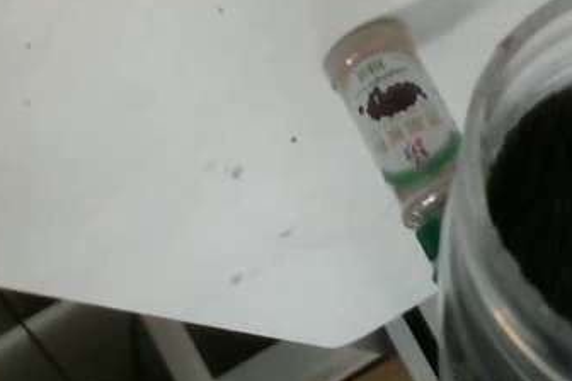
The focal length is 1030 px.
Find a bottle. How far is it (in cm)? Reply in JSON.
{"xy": [402, 119], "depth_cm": 39.2}
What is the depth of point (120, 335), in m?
1.335
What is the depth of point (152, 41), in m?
0.341
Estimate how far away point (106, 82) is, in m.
0.350
